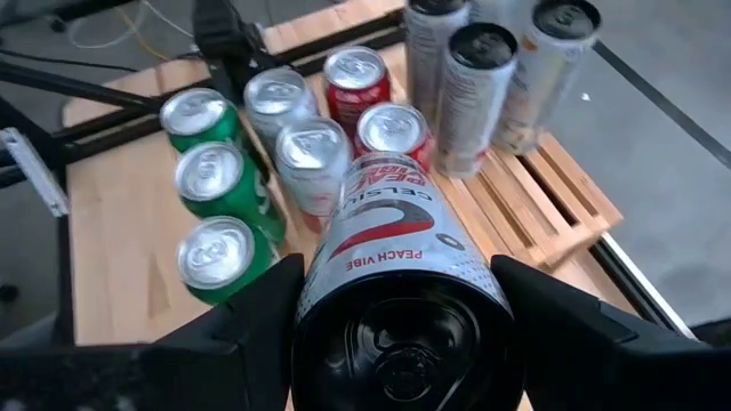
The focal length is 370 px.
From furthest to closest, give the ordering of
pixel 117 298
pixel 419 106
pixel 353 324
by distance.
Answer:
pixel 117 298 → pixel 419 106 → pixel 353 324

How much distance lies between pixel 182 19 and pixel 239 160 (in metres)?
2.50

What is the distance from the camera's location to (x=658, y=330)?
0.213 ft

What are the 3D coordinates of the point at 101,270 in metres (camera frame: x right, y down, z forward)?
(-0.433, 0.105, 0.584)

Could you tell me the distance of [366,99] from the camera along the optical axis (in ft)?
1.08

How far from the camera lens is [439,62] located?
347mm

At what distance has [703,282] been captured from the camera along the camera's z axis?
132.5cm

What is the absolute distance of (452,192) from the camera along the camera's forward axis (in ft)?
1.34

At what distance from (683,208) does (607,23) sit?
1143 mm

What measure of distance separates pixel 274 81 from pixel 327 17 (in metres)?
0.58

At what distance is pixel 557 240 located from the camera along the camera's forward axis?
374mm

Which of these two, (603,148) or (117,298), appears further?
(603,148)

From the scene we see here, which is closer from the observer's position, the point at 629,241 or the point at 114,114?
the point at 114,114

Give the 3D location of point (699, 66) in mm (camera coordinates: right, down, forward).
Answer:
(1618, -682, 1818)

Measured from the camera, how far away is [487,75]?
28.2 cm

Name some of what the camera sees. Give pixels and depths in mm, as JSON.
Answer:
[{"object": "can", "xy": [388, 247], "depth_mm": 87}]

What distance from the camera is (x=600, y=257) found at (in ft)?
1.73

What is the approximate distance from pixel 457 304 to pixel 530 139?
1.179ft
